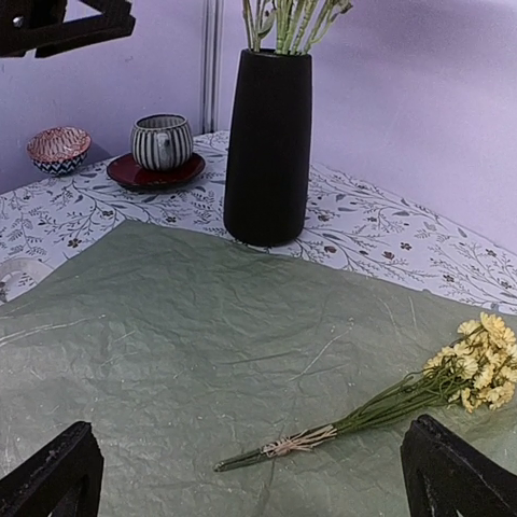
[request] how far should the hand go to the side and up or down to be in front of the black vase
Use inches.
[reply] You'd go 0.9 in right and 0.6 in up.
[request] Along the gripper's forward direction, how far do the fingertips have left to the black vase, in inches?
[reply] 12.2 in.
